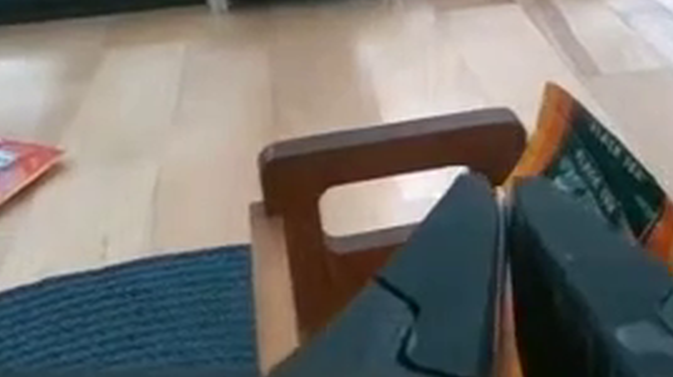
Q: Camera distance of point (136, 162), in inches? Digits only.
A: 13.7
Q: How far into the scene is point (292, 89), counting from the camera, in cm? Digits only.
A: 39.2
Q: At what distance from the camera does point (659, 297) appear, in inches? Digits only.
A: 2.8
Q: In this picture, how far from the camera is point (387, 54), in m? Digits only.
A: 0.416
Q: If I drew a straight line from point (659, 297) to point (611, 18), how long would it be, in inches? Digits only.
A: 15.3
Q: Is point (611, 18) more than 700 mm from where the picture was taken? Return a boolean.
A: false
